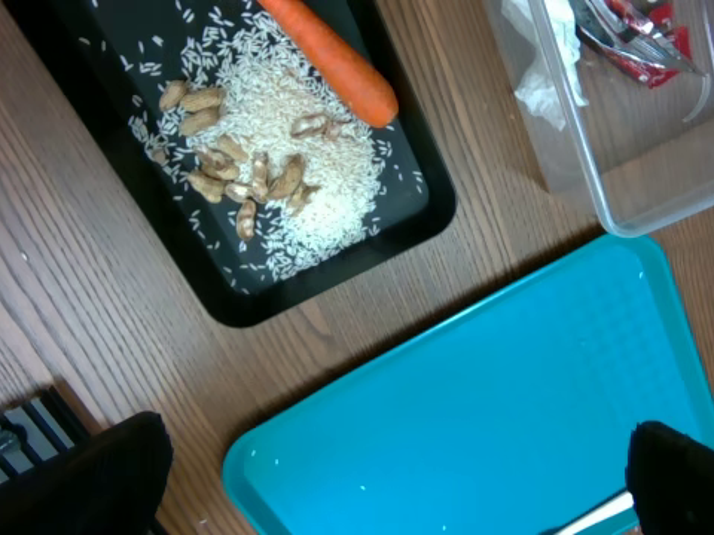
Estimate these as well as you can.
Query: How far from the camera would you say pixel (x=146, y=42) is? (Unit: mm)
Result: Around 317 millimeters.
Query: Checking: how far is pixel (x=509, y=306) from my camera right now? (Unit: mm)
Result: I'd estimate 391 millimeters.
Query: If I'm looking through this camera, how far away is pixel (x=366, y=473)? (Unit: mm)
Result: 425 millimeters.
